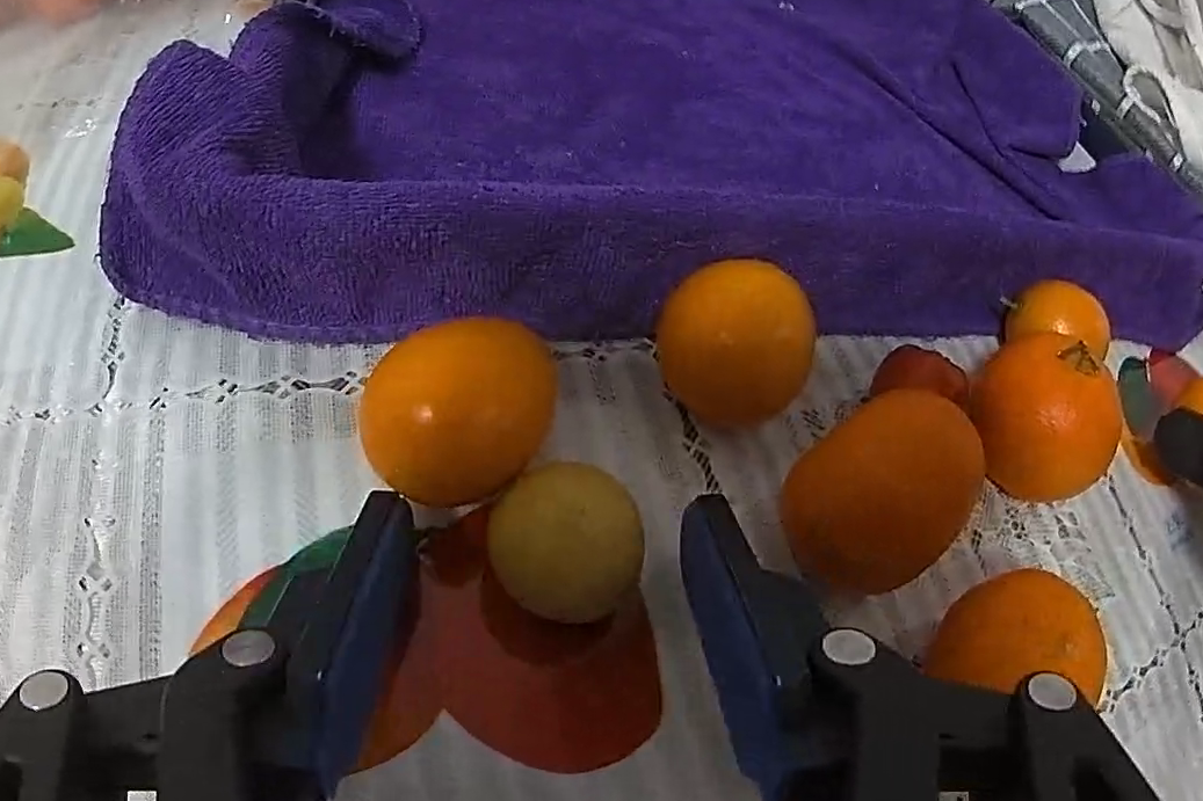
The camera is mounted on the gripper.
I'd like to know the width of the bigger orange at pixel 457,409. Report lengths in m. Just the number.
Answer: 0.033
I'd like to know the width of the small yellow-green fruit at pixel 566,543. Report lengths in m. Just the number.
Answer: 0.025
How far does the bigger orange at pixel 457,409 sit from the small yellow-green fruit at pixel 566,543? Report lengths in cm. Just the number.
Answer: 2.7
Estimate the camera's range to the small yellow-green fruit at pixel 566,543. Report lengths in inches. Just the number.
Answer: 4.2
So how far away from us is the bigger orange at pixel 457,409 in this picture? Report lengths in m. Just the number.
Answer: 0.112
